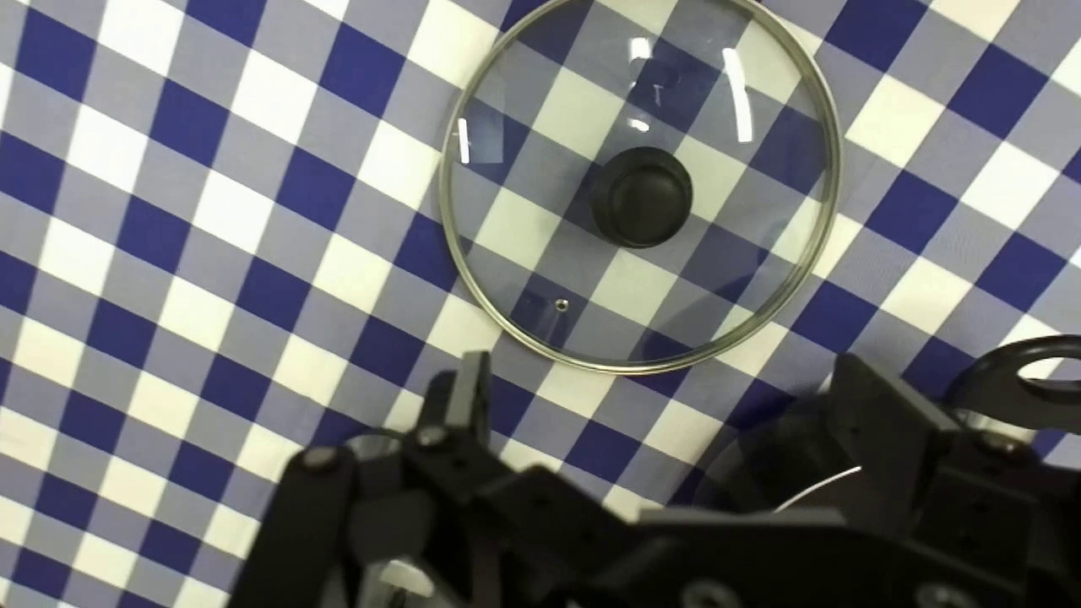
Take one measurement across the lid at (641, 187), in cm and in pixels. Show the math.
Physical size ≈ 25.9 cm
Edge pixels: (441, 187), (837, 187)
Apparent size = 837 − 441 = 396 px
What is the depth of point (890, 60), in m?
0.38
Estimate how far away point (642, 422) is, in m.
0.47
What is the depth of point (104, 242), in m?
0.44
